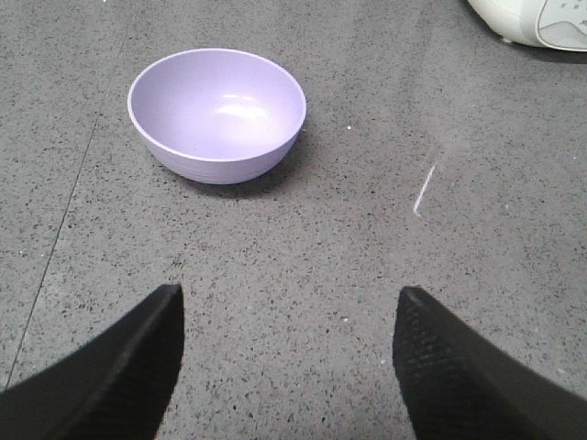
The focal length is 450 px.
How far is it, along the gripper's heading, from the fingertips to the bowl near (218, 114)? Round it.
Around 30 cm.
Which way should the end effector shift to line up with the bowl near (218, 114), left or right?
Left.
